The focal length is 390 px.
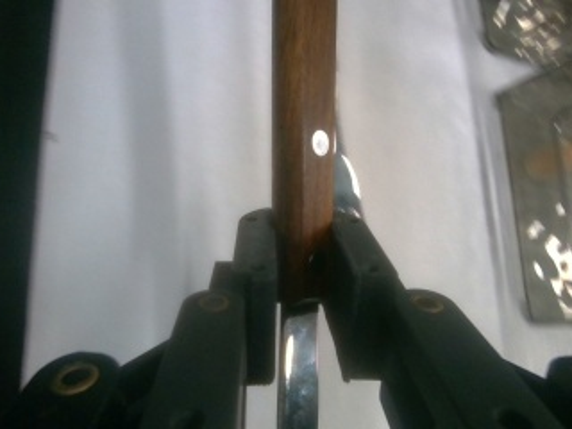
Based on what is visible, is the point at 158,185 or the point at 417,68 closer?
the point at 158,185

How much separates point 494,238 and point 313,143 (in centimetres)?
19.4

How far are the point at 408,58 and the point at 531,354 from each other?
7.35 inches

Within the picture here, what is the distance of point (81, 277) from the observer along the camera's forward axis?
12.0cm

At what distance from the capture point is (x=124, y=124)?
13.4 cm

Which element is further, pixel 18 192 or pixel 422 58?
pixel 422 58

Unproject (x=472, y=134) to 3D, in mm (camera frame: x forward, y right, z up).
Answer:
(241, 113, 48)

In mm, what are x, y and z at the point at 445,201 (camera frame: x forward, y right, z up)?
(218, 87, 7)

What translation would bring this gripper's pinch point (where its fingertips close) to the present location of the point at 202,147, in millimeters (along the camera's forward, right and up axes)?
(35, -34, 35)

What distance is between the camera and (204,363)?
0.05m

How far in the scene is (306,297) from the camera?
8.9cm

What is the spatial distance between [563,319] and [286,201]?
8.30 inches

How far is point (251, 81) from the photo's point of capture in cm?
16.4

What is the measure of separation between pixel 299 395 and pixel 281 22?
0.08 meters

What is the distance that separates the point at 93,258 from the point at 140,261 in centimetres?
1.5

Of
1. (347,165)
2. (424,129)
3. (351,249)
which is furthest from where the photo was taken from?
(424,129)

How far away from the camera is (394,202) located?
7.74 inches

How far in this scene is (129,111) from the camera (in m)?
0.14

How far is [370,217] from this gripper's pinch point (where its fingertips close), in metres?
0.08

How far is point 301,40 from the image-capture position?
79 millimetres

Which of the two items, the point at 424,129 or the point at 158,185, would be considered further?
the point at 424,129

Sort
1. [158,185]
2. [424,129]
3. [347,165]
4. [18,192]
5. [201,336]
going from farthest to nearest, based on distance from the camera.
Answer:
[424,129] > [347,165] > [158,185] > [18,192] > [201,336]

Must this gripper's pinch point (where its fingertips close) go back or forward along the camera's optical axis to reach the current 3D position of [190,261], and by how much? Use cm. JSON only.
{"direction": "forward", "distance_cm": 2.6}

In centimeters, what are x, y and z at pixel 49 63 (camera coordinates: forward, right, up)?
(12.5, -8.0, 5.1)

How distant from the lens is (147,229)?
133mm

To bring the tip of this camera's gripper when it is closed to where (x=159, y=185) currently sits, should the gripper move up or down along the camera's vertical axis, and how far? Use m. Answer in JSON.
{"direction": "up", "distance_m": 0.019}

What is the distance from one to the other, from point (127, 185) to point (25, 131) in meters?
0.04
